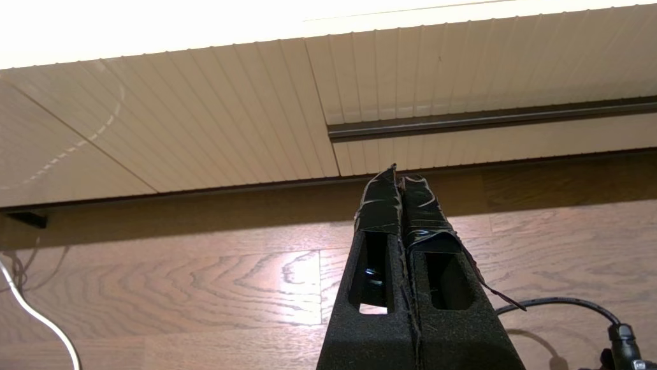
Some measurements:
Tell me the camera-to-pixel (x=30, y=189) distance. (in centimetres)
Its depth is about 69.3 centimetres.

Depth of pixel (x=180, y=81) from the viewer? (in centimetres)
That's 45.5 centimetres.

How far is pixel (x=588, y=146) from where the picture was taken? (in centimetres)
Maybe 60.1 centimetres.

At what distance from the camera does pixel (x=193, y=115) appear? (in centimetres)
I'd say 51.2 centimetres.

